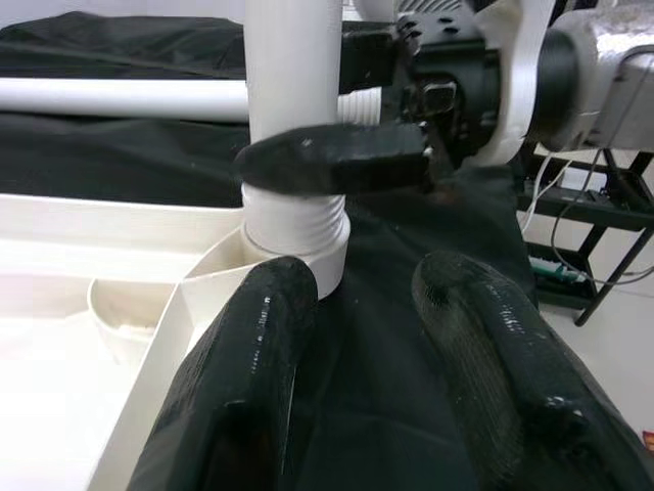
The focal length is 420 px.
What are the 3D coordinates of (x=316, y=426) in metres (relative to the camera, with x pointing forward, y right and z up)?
(0.175, -0.006, -0.076)

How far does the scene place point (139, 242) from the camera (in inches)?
9.19

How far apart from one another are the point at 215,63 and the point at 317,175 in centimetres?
38.3

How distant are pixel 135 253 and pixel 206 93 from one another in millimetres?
198

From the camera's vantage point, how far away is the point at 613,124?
171mm

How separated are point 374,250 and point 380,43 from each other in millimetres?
119

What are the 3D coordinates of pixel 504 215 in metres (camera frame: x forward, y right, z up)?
(0.296, 0.123, 0.021)

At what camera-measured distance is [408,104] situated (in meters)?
0.179

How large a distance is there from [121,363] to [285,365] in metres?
0.156

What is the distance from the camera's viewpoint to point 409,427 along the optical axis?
17.5 centimetres

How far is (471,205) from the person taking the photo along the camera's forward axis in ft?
0.986

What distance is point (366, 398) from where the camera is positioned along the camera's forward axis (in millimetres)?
184

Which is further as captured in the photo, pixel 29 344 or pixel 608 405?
pixel 29 344

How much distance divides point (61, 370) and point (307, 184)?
14.0 cm

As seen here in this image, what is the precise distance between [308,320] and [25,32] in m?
0.644

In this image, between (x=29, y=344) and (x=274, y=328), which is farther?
(x=29, y=344)

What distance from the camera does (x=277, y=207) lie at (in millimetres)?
189

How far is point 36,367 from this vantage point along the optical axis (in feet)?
0.616

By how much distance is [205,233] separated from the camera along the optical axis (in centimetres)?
23.0

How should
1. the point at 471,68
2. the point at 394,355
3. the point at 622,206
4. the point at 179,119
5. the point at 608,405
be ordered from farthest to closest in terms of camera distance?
1. the point at 622,206
2. the point at 179,119
3. the point at 394,355
4. the point at 471,68
5. the point at 608,405

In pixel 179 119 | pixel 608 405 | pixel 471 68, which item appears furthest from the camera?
pixel 179 119

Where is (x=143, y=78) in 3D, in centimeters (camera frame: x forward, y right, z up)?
(43.7, -19.8, 17.5)

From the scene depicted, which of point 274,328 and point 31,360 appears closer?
point 274,328
